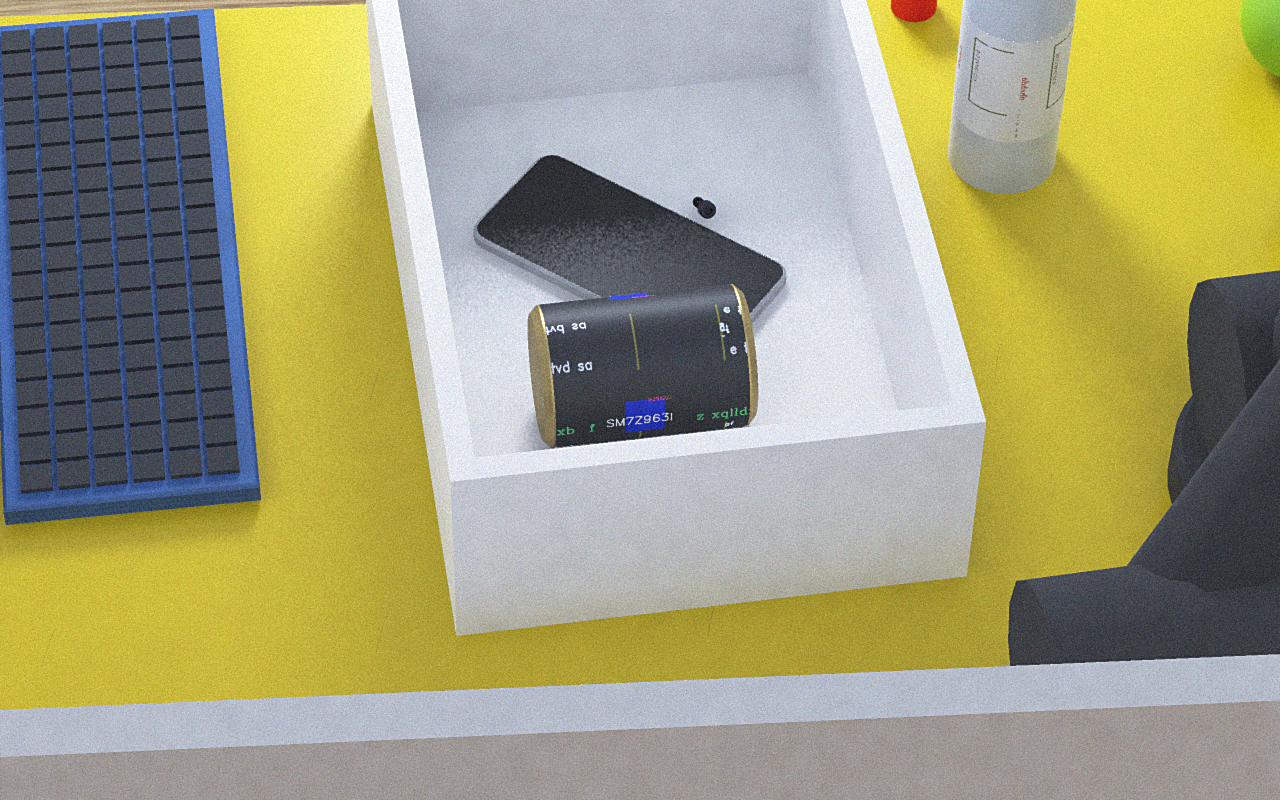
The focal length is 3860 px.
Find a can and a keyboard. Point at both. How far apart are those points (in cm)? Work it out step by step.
Can: at (642, 365), depth ≈ 195.0 cm
Keyboard: at (119, 272), depth ≈ 205.6 cm
Difference across the image ≈ 28.3 cm
Depth difference = 205.6 - 195.0 = 10.6 cm
Straight-line distance = √(difference across the image² + depth difference²) = √(28.3² + 10.6²) = 30.2 cm
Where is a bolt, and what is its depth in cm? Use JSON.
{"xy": [704, 207], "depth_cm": 209.0}
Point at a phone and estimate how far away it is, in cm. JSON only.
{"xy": [615, 239], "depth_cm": 208.5}
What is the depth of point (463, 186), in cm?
212.1
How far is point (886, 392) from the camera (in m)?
2.026
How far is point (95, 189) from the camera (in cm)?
209.8
